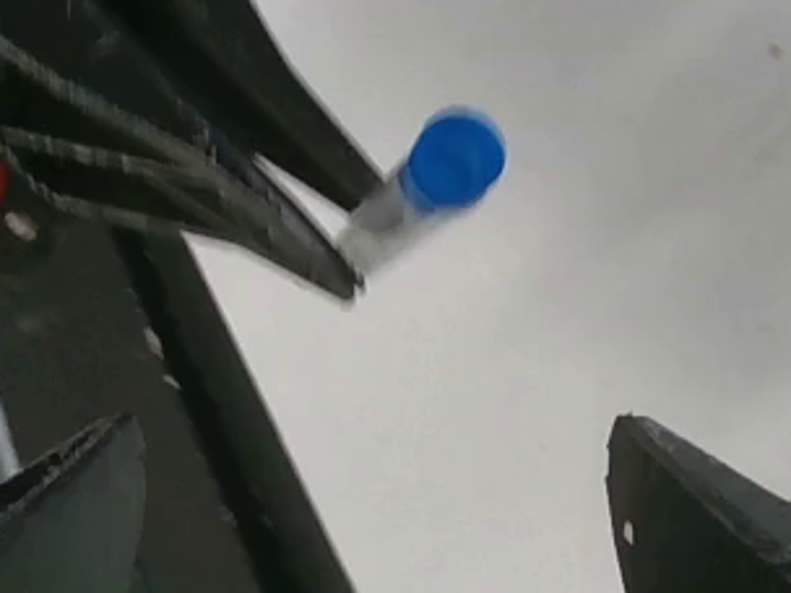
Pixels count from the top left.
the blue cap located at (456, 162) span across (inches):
0.5
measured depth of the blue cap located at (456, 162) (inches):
5.7
